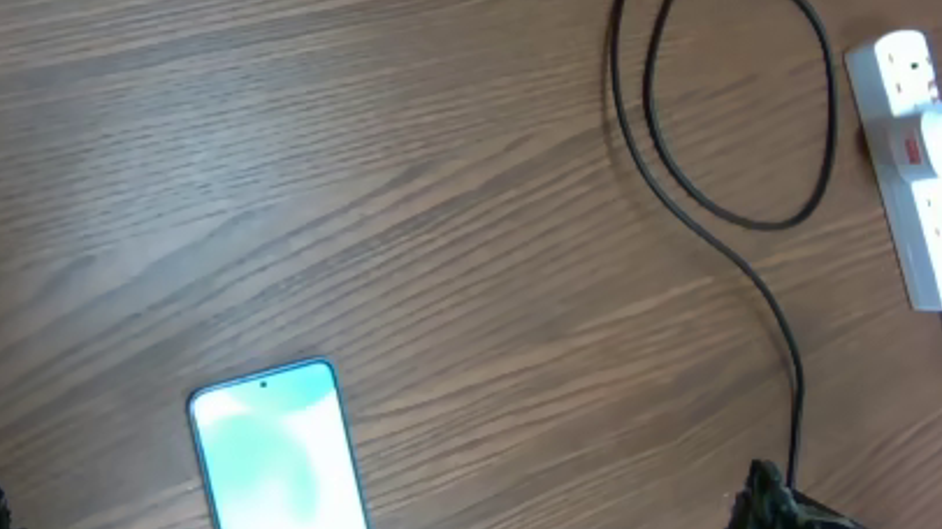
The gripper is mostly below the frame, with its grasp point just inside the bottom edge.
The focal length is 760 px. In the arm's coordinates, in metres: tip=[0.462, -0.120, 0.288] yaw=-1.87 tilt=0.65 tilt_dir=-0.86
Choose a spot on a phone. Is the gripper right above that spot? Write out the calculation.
Phone: at (274, 448)
Spot straight below the gripper: (154, 361)
Error right in the picture ≈ 0.059 m
Error up in the picture ≈ -0.045 m
Picture right, in the arm's axes = (cos(yaw), sin(yaw)) = (cos(-1.87), sin(-1.87)) = (-0.295, -0.956)
Picture up, in the arm's axes = (-sin(yaw), cos(yaw)) = (0.956, -0.295)
Move = error right * picture right + error up * picture up = 0.059 * (-0.295, -0.956) + (-0.045) * (0.956, -0.295) = (-0.060, -0.043) m
Goal = tip + move = (0.462, -0.120) + (-0.060, -0.043) = (0.402, -0.163) m
Length of the move = sqrt((-0.060)^2 + (-0.043)^2) = 0.074 m
Lined up (within 0.02 m)? 0.074 >= 0.02, so no
